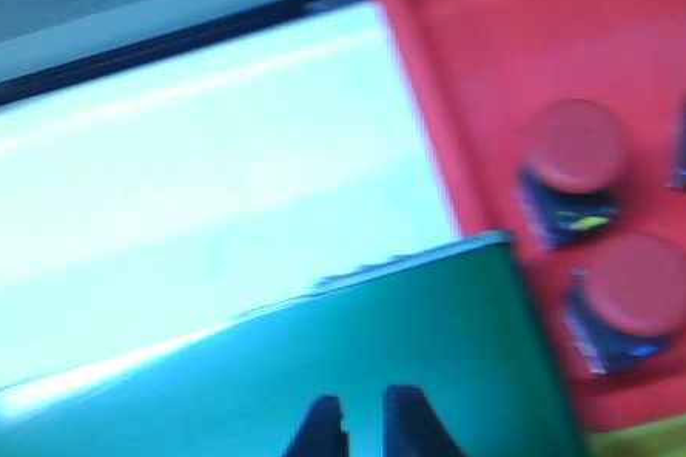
Question: After flipping this image so left swaps with right, is the red button at (575, 153) on the left or right?
Answer: Left.

Question: Pushing the red button at (575, 153) from its right side in the image, would it travel toward the edge or the middle of the photo?
Answer: The middle.

